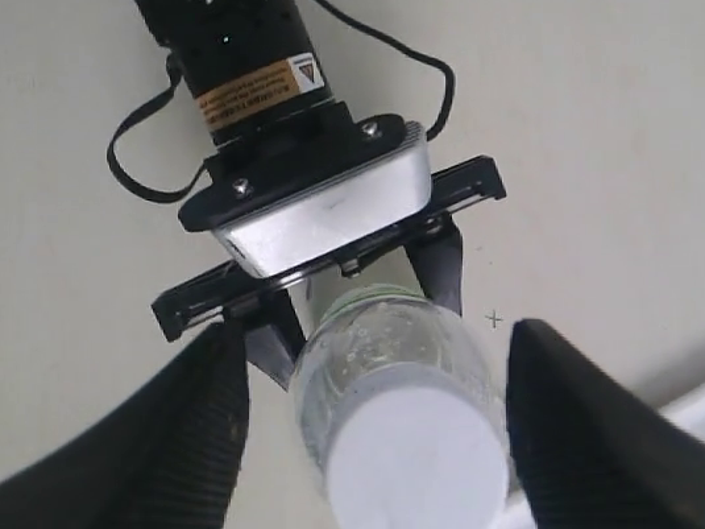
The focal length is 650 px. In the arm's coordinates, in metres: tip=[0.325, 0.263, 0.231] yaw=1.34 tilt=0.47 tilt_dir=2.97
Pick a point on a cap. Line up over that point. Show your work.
Cap: at (413, 458)
Spot straight below the gripper: (380, 336)
Gap right in the image: about 0.007 m
Gap up in the image: about -0.020 m
Image right, in the arm's axes = (cos(yaw), sin(yaw)) = (cos(1.34), sin(1.34)) = (0.229, 0.973)
Image up, in the arm's axes = (-sin(yaw), cos(yaw)) = (-0.973, 0.229)
Move = gap right * image right + gap up * image up = 0.007 * (0.229, 0.973) + (-0.020) * (-0.973, 0.229) = (0.021, 0.002) m
New position = tip + move = (0.325, 0.263) + (0.021, 0.002) = (0.346, 0.265) m
Distance to move = sqrt(0.021^2 + 0.002^2) = 0.021 m
Lined up before moving (within 0.02 m)? 0.021 >= 0.02, so no
